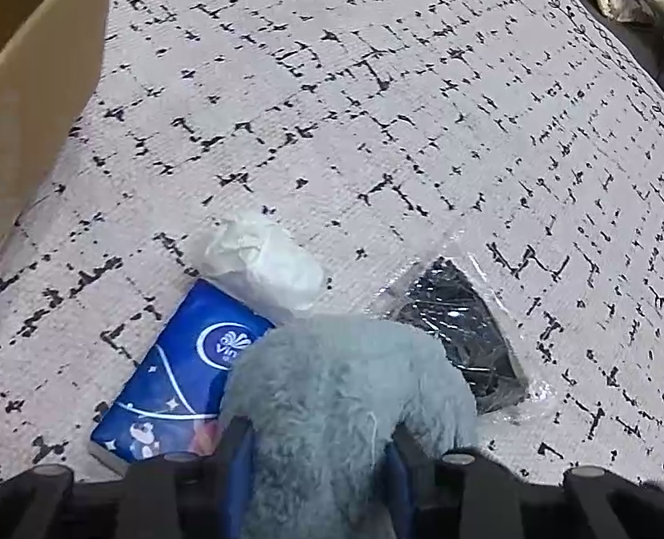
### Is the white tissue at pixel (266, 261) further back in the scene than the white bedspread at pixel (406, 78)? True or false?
false

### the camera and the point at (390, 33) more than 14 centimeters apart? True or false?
true

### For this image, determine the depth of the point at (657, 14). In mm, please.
678 millimeters

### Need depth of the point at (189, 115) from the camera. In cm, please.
25.1 centimeters

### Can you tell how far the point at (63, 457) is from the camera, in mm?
173 millimeters

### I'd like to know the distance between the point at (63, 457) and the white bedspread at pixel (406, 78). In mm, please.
262 millimeters

